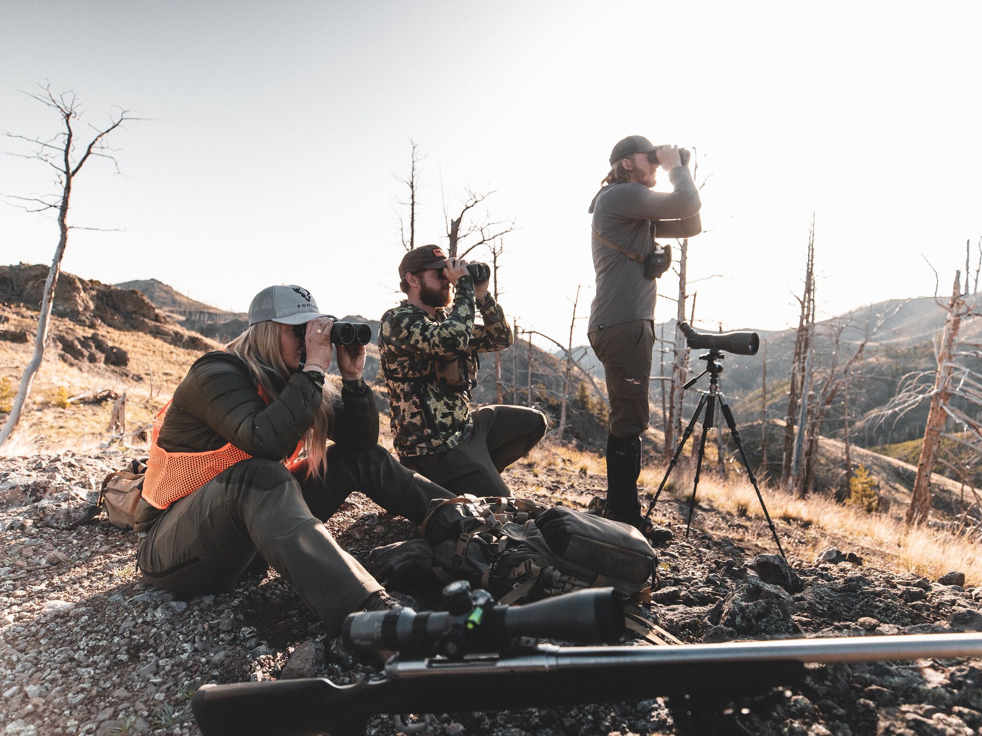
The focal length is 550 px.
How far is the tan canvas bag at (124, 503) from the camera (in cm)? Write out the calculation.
Edge pixels: (122, 471), (122, 529)
Actual size ≈ 36.3 cm
Size in the image = 529 − 471 = 58 px
Distance from the camera = focal length × actual size / size in the image = 550 × 36.3 / 58 = 344.2 cm
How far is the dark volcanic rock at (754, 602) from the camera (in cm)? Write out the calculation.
Edge pixels: (719, 622), (795, 622)
Actual size ≈ 31.9 cm
Size in the image = 795 − 719 = 76 px
Distance from the camera = focal length × actual size / size in the image = 550 × 31.9 / 76 = 230.9 cm
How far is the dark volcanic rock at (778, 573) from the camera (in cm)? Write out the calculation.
Edge pixels: (754, 564), (803, 585)
Actual size ≈ 28.9 cm
Size in the image = √((803 − 754)² + (585 − 564)²) = 53 px
Distance from the camera = focal length × actual size / size in the image = 550 × 28.9 / 53 = 299.9 cm
